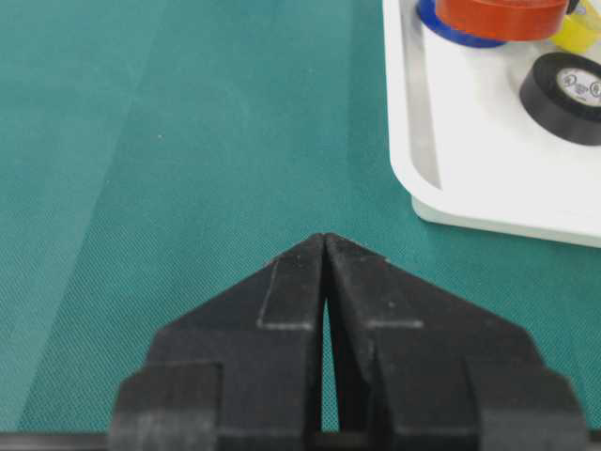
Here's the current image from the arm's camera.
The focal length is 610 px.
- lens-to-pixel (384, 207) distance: 31.3cm
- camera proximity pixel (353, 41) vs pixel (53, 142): pixel (53, 142)
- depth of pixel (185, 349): 6.2cm
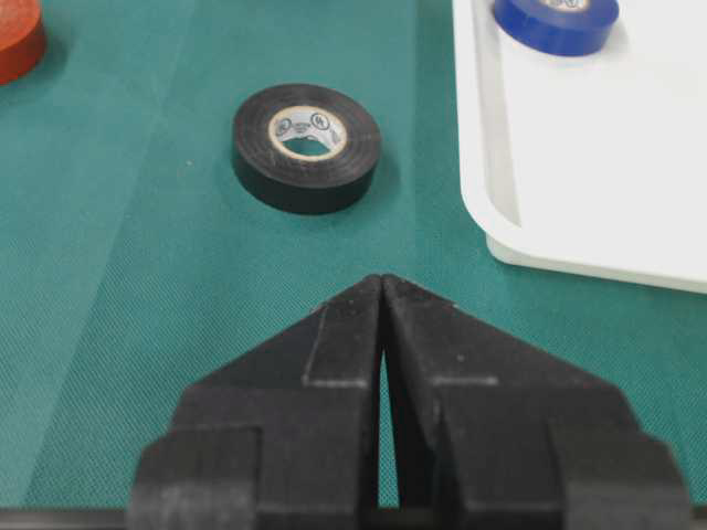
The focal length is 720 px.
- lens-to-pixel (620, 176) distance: 38.3cm
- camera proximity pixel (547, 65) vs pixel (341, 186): pixel (341, 186)
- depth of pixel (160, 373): 27.1cm
